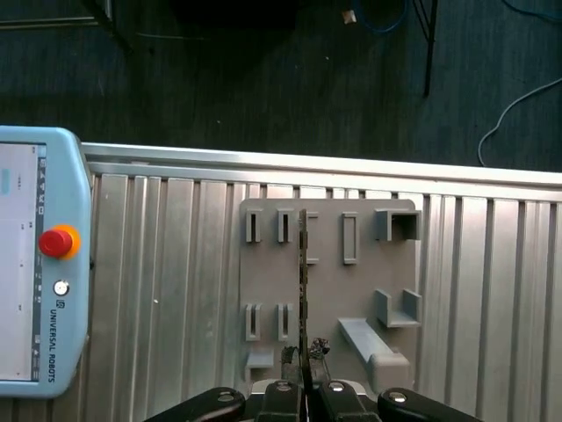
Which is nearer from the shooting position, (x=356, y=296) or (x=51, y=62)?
(x=356, y=296)

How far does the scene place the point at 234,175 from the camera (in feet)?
1.363

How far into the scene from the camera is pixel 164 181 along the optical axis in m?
0.418

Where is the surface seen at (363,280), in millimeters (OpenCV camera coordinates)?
(99, 76, 410)

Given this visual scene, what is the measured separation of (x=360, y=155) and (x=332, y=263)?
2.942 feet

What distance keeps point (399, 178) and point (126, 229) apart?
33.5 cm

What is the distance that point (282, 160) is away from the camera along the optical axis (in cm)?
41.7

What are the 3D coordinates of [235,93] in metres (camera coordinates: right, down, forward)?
(-0.156, -0.434, 1.237)

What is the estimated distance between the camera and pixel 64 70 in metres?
1.254

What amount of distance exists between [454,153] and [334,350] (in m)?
1.082

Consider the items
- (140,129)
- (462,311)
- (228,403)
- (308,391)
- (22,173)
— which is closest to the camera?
(228,403)

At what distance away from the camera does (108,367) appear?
410 mm

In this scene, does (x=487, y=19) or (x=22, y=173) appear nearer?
(x=22, y=173)

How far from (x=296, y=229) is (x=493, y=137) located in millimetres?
1185

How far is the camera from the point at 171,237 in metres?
0.412

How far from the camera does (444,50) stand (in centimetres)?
126.5

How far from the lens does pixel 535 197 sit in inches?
16.64
